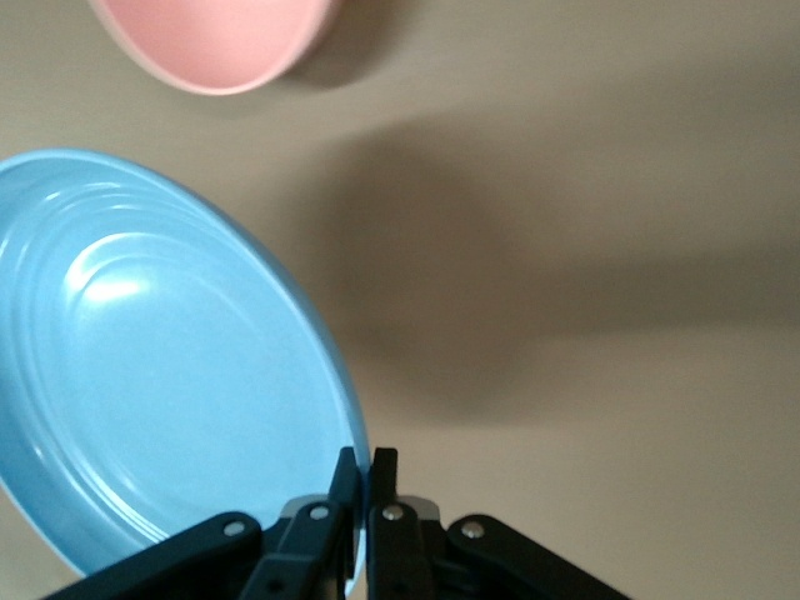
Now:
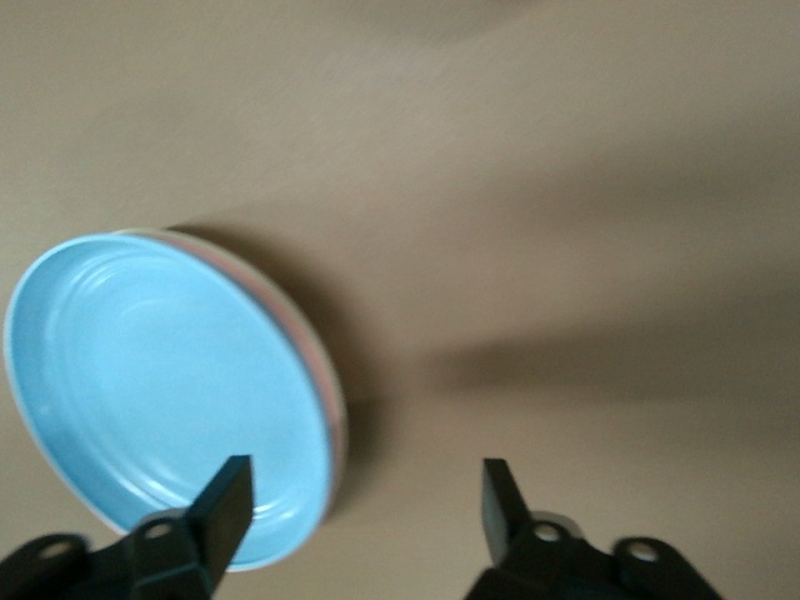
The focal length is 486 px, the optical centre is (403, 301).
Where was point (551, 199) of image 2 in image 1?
[303, 228]
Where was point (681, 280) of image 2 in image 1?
[385, 286]
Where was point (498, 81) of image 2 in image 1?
[262, 150]
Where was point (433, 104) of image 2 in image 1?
[226, 160]
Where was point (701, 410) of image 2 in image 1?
[408, 367]
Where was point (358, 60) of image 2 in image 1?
[177, 127]
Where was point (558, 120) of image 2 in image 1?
[300, 179]
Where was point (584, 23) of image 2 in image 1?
[306, 119]
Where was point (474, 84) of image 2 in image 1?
[248, 150]
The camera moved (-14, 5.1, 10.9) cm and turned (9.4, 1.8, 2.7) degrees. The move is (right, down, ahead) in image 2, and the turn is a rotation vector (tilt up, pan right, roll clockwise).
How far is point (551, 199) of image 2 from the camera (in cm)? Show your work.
In image 1: (303, 228)
Lens distortion: small
Corrected for the turn = (303, 228) rotated by (-9.4, -1.8, -2.7) degrees = (287, 313)
Disparity in x = 287 - 551 = -264 px
Pixels from centre = 287 - 403 = -116 px
Depth = (focal length × move right - pixels from centre × move ahead) / disparity = (486 × (-14) - (-116) × 10.9) / (-264) = (-6804 - (-1264.4)) / (-264) = -5539.6 / (-264) = 21.0 cm
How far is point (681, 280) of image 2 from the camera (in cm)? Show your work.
In image 1: (385, 286)
Lens distortion: small
Corrected for the turn = (385, 286) rotated by (-9.4, -1.8, -2.7) degrees = (371, 367)
Disparity in x = 371 - 681 = -310 px
Pixels from centre = 371 - 403 = -32 px
Depth = (focal length × move right - pixels from centre × move ahead) / disparity = (486 × (-14) - (-32) × 10.9) / (-310) = (-6804 - (-348.8)) / (-310) = -6455.2 / (-310) = 20.8 cm
